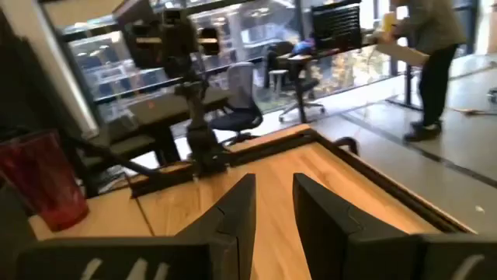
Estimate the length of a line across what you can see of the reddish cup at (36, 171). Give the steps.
Physical size ≈ 16.4 cm
Opposite edges: (21, 137), (62, 229)
Size in the image = √((62 − 21)² + (229 − 137)²) = 101 px
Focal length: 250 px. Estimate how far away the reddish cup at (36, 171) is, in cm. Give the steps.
Distance = focal length × physical size / size in the image = 250 × 16.4 / 101 = 40.6 cm
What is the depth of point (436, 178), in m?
1.878
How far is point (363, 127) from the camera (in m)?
2.982
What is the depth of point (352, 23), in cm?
235.5
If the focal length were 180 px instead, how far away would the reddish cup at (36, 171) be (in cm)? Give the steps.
Distance = focal length × physical size / size in the image = 180 × 16.4 / 101 = 29.2 cm
